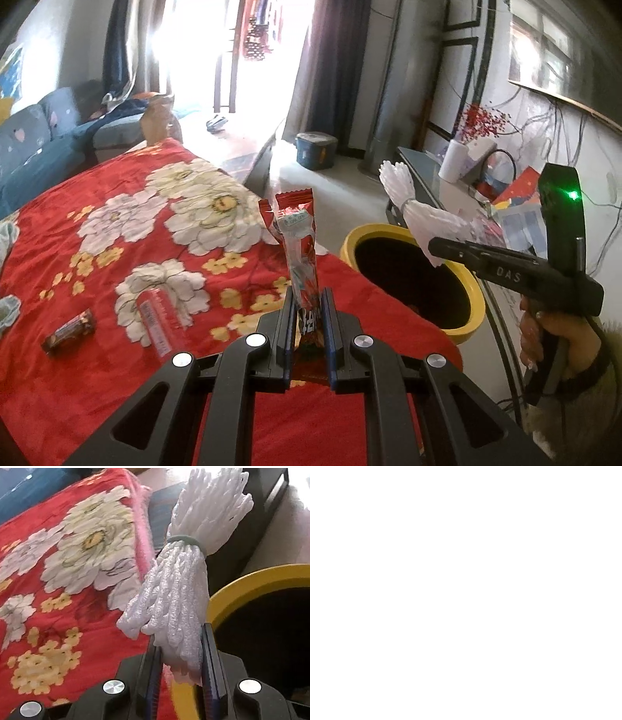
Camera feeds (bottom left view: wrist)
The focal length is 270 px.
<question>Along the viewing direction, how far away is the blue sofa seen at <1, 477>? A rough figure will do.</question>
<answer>about 2.16 meters</answer>
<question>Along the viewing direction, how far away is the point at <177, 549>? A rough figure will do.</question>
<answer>about 0.14 meters</answer>
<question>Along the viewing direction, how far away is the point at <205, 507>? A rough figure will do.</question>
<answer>about 0.15 meters</answer>
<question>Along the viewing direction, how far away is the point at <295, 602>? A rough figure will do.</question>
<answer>about 0.28 meters</answer>
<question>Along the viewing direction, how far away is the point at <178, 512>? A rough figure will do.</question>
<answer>about 0.15 meters</answer>
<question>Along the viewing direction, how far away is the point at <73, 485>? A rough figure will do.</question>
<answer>about 0.67 meters</answer>
